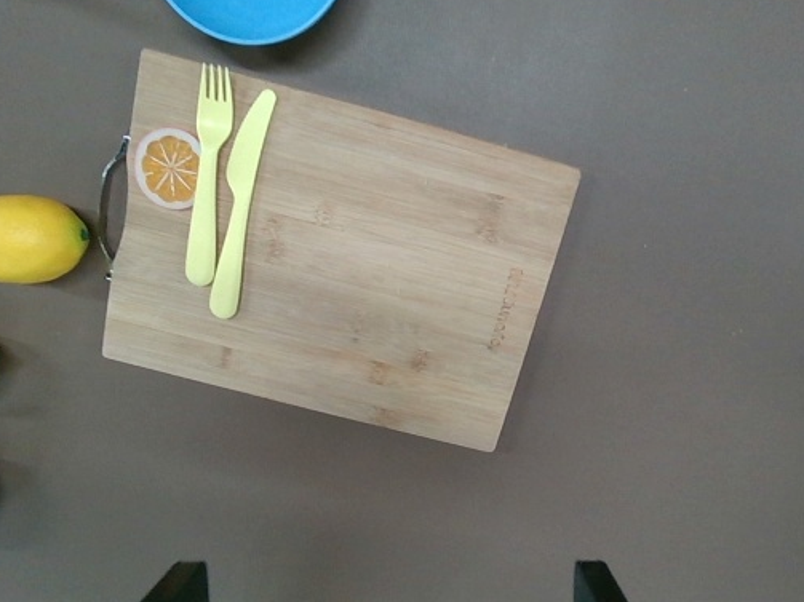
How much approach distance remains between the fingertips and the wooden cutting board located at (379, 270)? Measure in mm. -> 321
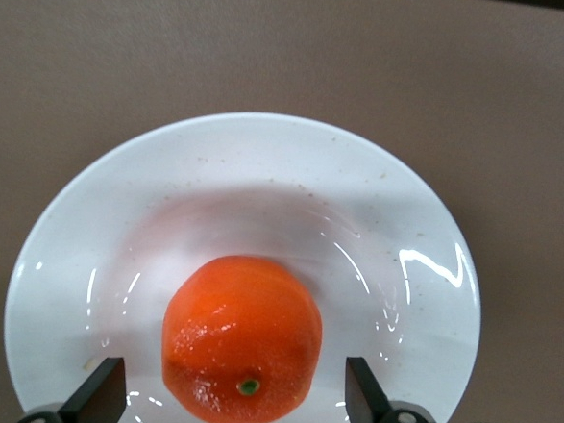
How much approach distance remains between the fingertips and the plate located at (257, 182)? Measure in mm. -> 11
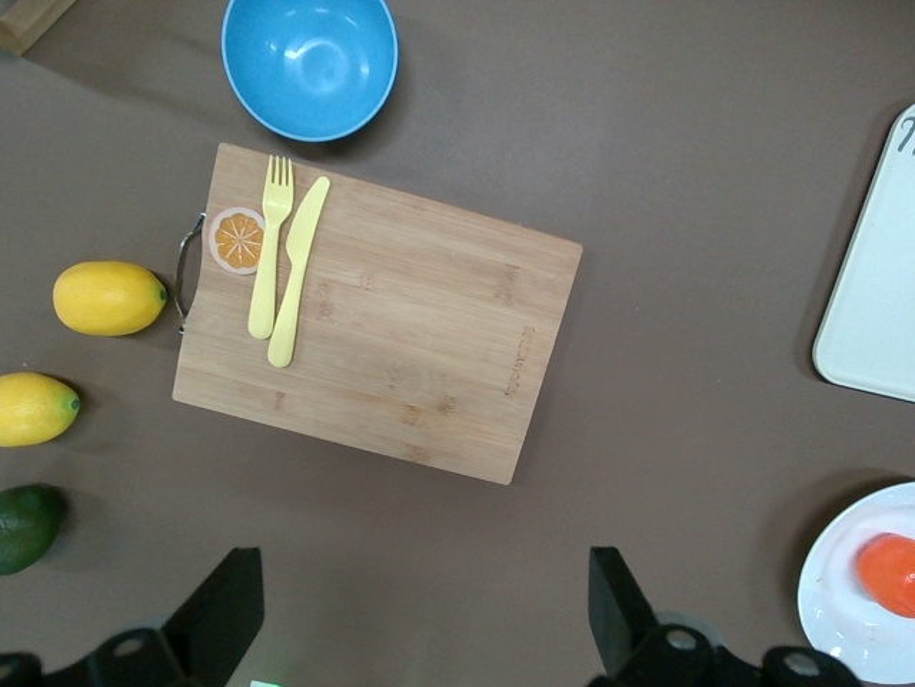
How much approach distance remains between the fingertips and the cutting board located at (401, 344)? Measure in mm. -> 346
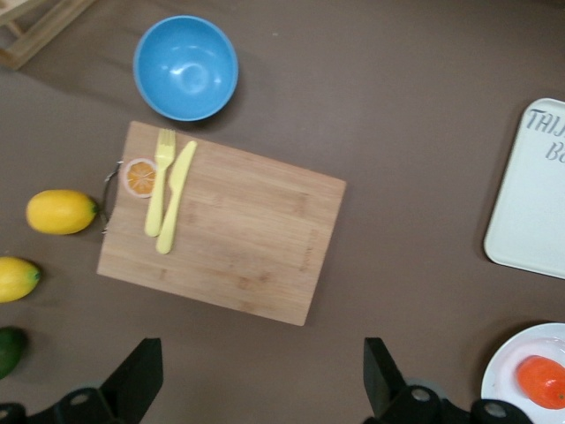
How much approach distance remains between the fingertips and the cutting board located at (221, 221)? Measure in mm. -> 353
